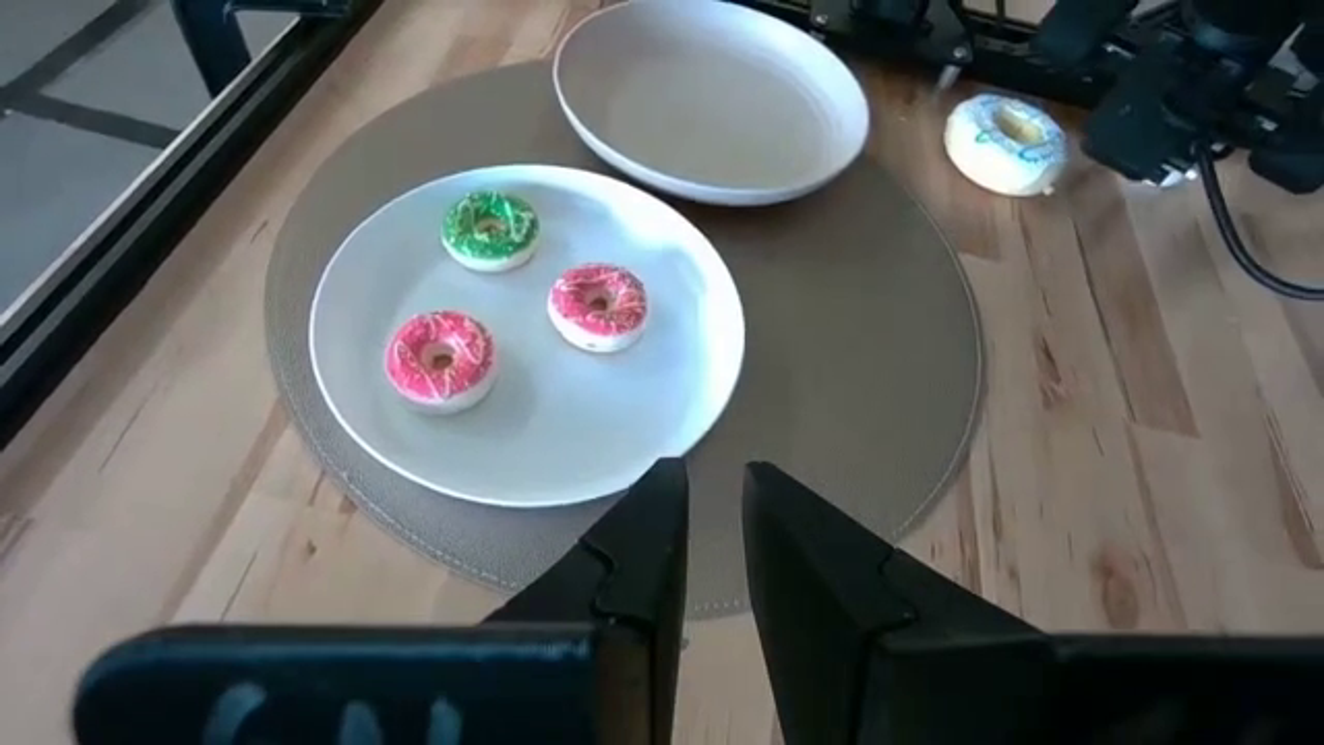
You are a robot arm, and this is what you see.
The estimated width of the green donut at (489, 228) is 1.8in.
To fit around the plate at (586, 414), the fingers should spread 7.9in.
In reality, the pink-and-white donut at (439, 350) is 1.9in wide.
